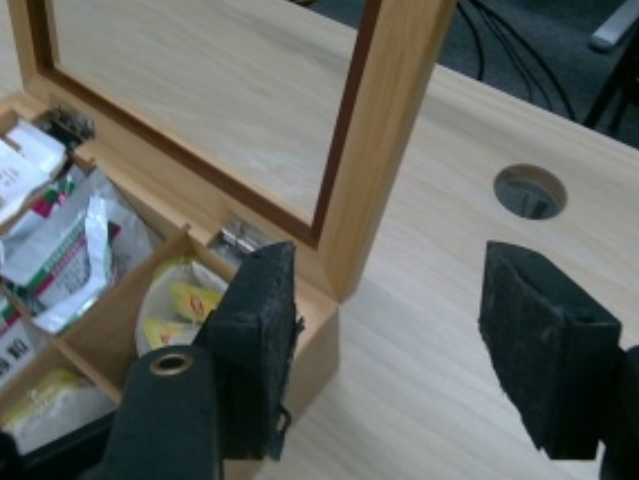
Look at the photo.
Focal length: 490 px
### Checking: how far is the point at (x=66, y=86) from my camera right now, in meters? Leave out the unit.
0.266

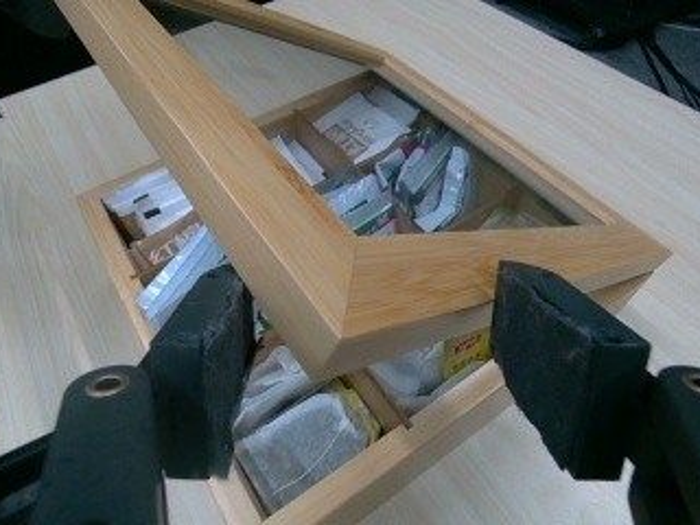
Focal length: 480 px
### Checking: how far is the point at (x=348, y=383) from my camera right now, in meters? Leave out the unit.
0.240

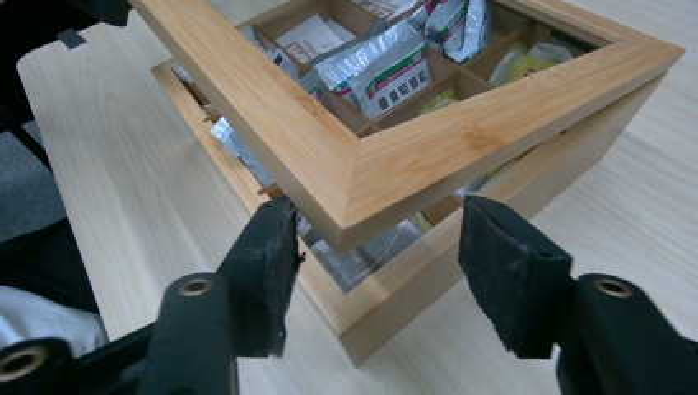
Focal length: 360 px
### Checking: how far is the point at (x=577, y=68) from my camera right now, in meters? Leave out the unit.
0.172

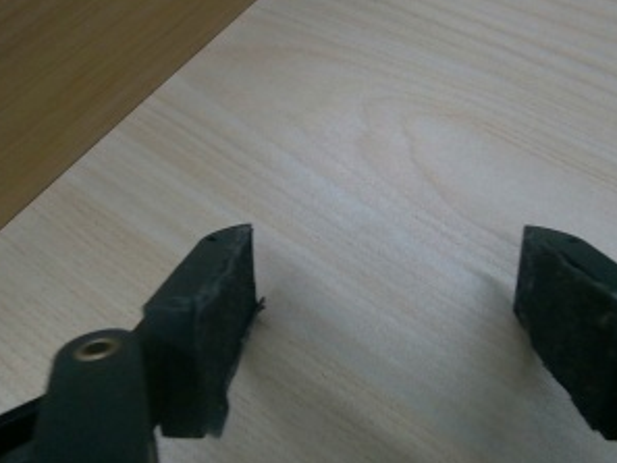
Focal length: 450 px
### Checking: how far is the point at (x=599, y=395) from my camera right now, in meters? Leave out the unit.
0.065

